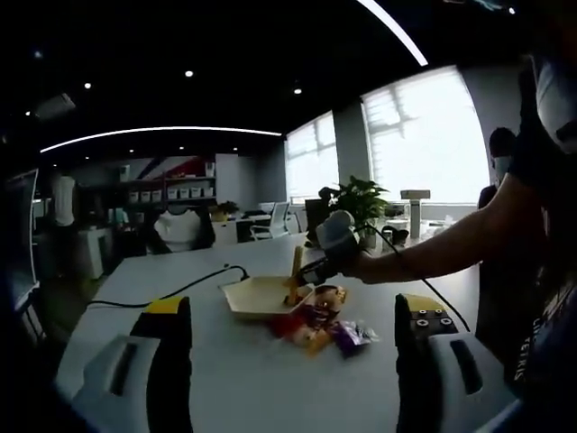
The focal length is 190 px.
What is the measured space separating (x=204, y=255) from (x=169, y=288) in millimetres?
397

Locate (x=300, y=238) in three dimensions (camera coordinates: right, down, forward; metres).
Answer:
(0.038, 0.158, 1.218)

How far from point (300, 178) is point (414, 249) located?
379.9 centimetres

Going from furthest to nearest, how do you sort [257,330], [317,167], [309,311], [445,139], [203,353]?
[317,167], [445,139], [309,311], [257,330], [203,353]

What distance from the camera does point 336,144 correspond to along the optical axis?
2.998 metres

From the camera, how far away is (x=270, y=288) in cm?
48.5

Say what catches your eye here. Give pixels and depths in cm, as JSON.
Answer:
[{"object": "packets", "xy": [317, 326], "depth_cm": 30.8}, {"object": "tray", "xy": [257, 294], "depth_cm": 46.0}]

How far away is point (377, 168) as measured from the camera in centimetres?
245.8

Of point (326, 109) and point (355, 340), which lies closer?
point (355, 340)

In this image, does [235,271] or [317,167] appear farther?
[317,167]

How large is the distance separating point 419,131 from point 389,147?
50.4 centimetres

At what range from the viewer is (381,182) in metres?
2.421

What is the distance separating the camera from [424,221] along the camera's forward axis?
146.1 centimetres

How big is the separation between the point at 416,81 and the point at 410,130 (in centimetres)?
74.0

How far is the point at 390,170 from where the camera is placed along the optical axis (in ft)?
7.487

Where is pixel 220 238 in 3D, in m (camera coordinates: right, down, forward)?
(-1.122, 0.370, 2.696)

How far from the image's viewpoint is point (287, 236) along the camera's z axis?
129.4 cm

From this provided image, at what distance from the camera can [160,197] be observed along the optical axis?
3.869 m
